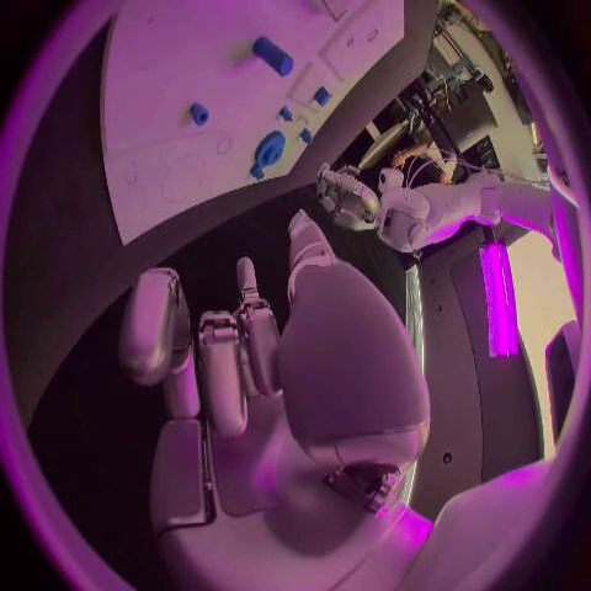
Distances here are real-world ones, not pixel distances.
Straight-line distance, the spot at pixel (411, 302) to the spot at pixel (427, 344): 27.4 inches.
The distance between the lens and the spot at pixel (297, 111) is 8.0 inches.
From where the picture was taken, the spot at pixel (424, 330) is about 65.1 inches away.
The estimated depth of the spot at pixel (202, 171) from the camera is 6.8 inches.
